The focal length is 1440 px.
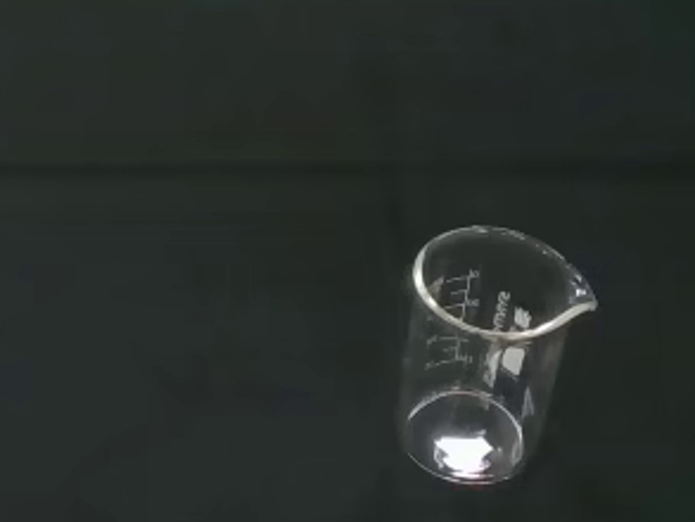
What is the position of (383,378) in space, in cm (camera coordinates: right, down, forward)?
(1.7, 5.6, 70.2)

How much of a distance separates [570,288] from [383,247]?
16.2cm

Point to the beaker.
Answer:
(489,354)

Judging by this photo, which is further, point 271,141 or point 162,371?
point 271,141

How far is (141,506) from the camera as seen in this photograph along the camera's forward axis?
63.3 cm

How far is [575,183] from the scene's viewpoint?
2.704 feet

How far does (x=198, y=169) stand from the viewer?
2.660ft

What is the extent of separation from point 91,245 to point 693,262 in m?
0.32

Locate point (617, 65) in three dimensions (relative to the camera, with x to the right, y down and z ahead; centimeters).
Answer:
(16.4, -12.1, 91.3)

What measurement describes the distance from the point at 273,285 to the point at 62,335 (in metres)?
0.11

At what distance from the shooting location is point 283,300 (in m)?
0.74

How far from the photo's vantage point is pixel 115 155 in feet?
2.67

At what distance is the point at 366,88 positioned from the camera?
879 millimetres

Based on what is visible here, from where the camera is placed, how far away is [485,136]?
2.791 ft

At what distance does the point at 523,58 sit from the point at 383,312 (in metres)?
0.25

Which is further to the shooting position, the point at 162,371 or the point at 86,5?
the point at 86,5

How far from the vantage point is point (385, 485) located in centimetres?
65.3

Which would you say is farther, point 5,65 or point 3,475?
point 5,65
